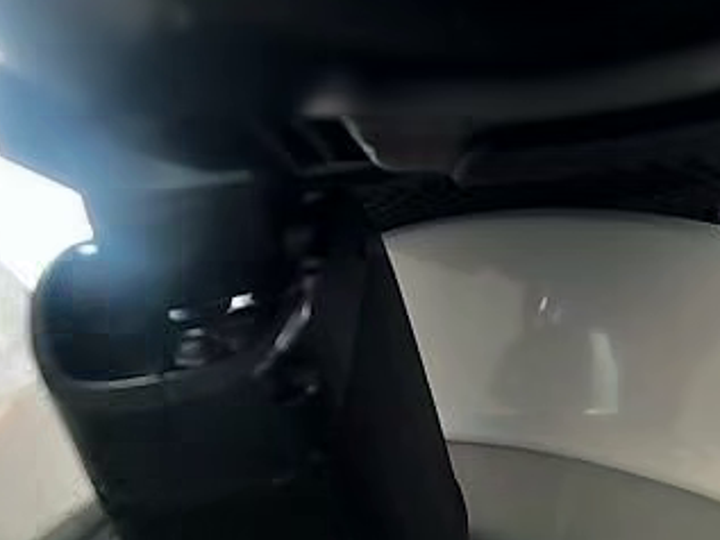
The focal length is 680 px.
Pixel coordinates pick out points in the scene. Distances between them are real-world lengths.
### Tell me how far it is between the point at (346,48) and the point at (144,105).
Approx. 16 millimeters

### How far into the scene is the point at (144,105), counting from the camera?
Approx. 56 millimeters

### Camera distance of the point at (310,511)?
Approx. 56 millimeters

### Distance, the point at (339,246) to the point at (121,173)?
Approx. 18 millimeters

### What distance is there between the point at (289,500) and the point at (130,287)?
Approx. 22 millimeters

